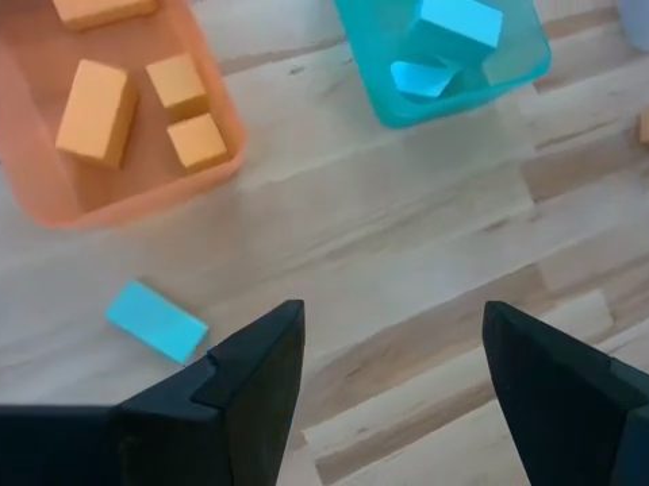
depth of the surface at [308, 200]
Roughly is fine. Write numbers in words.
Thirty-three centimetres

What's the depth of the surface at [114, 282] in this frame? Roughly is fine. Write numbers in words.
Thirty-one centimetres

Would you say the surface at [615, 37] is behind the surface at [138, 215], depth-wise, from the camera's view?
Yes

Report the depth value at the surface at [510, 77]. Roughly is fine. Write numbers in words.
Thirty-five centimetres

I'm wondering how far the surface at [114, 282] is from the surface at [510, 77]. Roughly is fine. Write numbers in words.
Thirty-four centimetres

